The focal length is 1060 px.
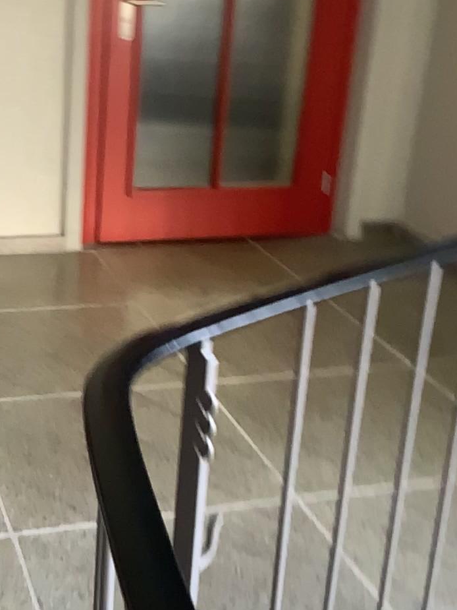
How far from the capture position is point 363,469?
278 centimetres

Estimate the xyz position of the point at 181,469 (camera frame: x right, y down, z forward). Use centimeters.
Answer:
(-6, 21, 138)

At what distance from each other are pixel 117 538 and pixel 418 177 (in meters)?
4.04

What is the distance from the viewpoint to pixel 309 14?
4.57 meters

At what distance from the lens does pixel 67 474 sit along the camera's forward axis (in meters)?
2.66

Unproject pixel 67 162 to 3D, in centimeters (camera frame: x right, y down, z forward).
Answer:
(-64, -57, 420)

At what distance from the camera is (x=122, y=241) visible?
445 centimetres

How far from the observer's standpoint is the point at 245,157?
5.02 meters

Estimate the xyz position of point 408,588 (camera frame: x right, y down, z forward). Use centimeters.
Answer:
(41, 64, 246)

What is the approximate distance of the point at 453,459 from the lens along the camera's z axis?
2.19 meters

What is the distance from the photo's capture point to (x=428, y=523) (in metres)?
2.52

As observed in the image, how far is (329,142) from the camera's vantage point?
15.2ft

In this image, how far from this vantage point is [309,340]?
2.45 meters
